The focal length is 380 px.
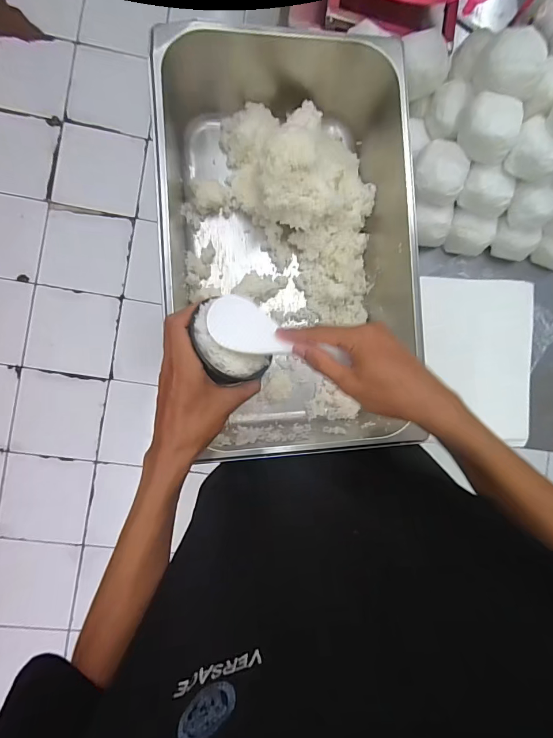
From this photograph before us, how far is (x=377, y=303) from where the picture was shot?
0.580m

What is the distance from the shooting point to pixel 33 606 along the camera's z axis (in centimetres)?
133.0

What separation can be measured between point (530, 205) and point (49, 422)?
1487 mm

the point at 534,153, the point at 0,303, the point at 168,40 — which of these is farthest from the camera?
the point at 0,303

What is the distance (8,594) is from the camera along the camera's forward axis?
4.336 feet

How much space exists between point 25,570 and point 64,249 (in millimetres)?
1141

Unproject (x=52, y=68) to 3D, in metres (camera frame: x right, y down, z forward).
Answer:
(-0.811, -1.086, 1.369)

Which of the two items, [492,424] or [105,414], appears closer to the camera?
[492,424]

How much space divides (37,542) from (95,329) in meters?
0.777

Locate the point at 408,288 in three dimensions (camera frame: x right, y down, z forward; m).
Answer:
(0.172, -0.105, 0.493)

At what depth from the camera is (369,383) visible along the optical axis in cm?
32.5

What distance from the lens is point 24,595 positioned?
4.365ft

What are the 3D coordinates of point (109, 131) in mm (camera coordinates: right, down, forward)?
(-616, -876, 1399)

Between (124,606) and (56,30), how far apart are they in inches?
74.63

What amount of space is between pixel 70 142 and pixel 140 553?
1570 millimetres

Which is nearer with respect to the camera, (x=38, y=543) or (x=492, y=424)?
(x=492, y=424)

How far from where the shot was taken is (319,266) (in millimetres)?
603

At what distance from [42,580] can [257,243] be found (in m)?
1.427

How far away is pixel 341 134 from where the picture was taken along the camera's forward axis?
601 mm

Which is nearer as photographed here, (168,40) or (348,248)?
(168,40)

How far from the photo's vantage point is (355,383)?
33.1cm

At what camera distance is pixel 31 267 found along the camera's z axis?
1350 millimetres

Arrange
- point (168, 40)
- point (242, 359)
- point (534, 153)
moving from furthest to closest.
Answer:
1. point (534, 153)
2. point (168, 40)
3. point (242, 359)
